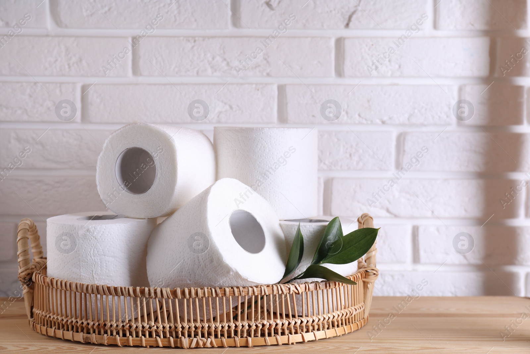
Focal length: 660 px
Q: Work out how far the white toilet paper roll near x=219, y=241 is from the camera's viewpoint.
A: approximately 61.0 cm
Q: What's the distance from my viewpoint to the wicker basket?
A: approximately 62.5 cm
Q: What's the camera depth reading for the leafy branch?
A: approximately 66.4 cm
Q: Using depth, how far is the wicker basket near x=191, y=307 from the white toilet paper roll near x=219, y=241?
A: approximately 7.1 cm
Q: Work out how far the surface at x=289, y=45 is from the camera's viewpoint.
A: approximately 86.2 cm
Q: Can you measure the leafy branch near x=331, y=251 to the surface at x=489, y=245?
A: approximately 30.9 cm
